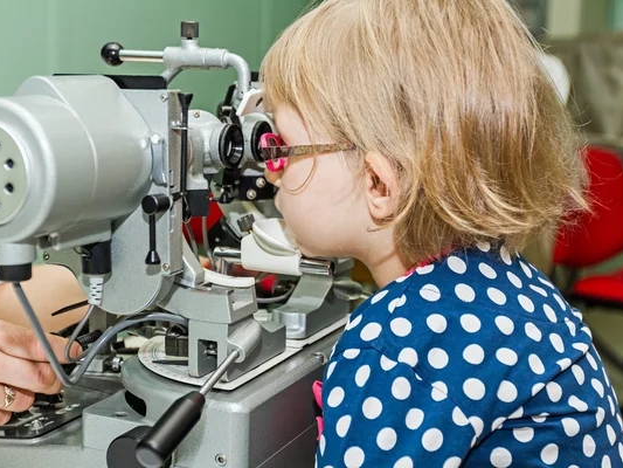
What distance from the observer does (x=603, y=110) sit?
3292 millimetres

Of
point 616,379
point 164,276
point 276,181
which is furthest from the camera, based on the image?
point 616,379

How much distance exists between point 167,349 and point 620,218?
228cm

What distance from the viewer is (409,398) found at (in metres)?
0.72

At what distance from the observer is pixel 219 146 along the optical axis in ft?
2.66

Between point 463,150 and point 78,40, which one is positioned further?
point 78,40

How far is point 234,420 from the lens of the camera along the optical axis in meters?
0.74

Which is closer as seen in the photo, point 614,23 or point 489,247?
point 489,247

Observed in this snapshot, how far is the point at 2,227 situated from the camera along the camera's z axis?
2.07 ft

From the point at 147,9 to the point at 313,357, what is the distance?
93cm

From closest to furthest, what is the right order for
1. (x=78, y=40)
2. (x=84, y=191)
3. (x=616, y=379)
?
(x=84, y=191), (x=78, y=40), (x=616, y=379)

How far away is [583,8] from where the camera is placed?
3.69 metres

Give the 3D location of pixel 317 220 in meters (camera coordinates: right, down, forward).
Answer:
(0.01, -0.01, 0.88)

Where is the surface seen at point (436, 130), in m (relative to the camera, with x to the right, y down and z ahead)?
(0.12, -0.10, 0.79)

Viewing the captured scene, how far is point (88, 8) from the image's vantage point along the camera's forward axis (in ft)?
4.67

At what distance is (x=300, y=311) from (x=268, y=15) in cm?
127

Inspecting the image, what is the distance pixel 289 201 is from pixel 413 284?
0.58ft

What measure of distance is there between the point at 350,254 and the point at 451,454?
281 mm

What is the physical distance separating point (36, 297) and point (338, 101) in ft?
1.64

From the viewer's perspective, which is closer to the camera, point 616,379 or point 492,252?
point 492,252

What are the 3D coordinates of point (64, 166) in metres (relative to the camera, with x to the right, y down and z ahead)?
(-0.18, -0.05, 0.62)

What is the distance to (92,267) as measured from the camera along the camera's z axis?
758mm

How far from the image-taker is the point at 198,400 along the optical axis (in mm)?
683
